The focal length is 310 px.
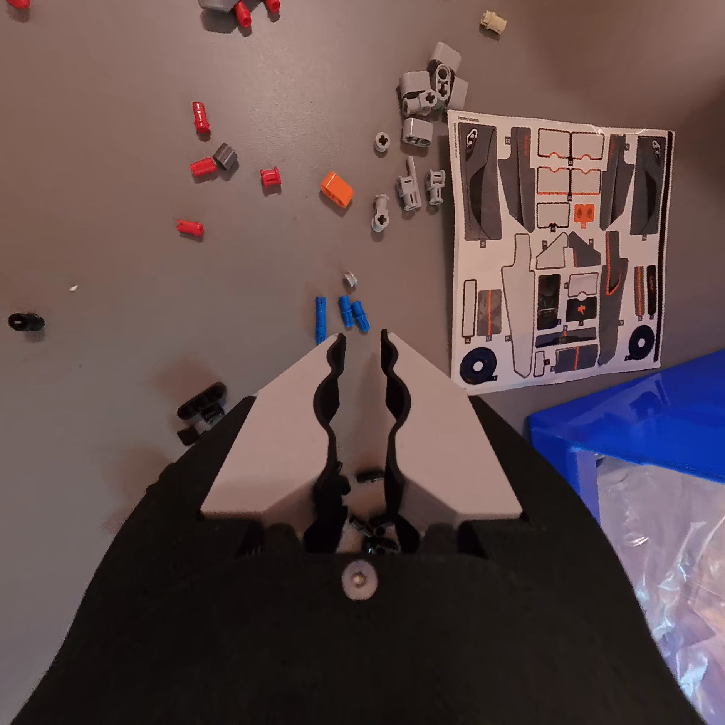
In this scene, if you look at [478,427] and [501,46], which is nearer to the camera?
[478,427]

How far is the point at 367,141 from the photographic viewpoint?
0.512ft

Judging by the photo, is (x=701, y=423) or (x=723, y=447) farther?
(x=701, y=423)

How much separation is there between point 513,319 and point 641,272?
103 mm

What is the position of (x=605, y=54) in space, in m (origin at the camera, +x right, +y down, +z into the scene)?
(0.138, -0.174, 0.177)

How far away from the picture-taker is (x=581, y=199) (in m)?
0.184

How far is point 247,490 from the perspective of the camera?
67 mm

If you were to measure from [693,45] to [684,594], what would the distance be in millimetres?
313

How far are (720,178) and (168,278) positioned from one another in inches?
13.63

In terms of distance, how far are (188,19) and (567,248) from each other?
21.7 cm

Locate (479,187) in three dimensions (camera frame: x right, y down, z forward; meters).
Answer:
(0.061, -0.091, 0.163)

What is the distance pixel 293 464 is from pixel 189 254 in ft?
0.401

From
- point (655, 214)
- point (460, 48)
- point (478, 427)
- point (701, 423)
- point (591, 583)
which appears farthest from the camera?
point (655, 214)

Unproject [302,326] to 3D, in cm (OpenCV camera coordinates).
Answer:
(-3.2, -1.9, 16.2)

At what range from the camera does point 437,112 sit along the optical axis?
0.530 feet

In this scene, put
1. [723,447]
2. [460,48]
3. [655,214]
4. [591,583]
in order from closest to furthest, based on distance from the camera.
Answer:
1. [591,583]
2. [723,447]
3. [460,48]
4. [655,214]

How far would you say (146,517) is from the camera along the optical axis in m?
0.061

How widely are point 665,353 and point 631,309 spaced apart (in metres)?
0.049

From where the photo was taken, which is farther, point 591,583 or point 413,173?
point 413,173

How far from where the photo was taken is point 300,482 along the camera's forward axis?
2.68 inches

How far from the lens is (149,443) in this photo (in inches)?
6.02

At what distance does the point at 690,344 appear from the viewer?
8.87 inches

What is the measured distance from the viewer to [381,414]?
0.179 metres
